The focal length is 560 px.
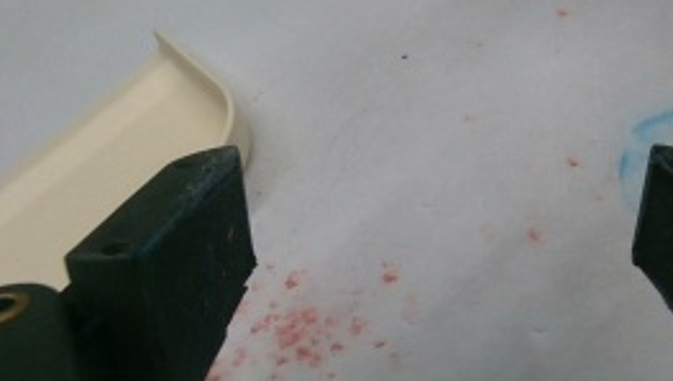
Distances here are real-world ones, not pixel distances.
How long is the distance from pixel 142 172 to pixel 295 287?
92 millimetres

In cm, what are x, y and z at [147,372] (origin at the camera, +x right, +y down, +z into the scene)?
(-2.6, 2.6, 8.1)

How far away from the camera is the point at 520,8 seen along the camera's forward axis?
0.22 metres

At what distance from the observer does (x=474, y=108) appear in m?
0.20

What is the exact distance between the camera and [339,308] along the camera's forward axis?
0.563 ft

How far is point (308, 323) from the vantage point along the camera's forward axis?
0.17 metres

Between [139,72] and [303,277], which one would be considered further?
[139,72]

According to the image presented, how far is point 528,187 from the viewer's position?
0.17 metres

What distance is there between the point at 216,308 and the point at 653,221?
0.260 ft

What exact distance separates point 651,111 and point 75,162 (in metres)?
0.23

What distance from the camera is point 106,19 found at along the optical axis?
0.32 m

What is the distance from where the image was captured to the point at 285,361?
0.550 ft

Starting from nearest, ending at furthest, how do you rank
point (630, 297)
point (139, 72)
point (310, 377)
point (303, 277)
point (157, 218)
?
point (157, 218), point (630, 297), point (310, 377), point (303, 277), point (139, 72)

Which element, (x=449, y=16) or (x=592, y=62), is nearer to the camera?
(x=592, y=62)

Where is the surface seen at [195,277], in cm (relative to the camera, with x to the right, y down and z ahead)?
(-2.2, 1.4, 9.1)

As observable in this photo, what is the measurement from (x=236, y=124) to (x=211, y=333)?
0.12 m

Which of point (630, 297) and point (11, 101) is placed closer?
point (630, 297)

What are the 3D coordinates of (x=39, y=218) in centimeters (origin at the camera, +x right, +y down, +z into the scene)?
(-11.8, 1.2, 24.1)

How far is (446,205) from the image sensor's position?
0.587 ft

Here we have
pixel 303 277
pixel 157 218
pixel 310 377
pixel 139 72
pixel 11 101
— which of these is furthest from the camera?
pixel 11 101

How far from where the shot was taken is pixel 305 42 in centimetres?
25.2

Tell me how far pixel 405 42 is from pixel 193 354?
6.83 inches
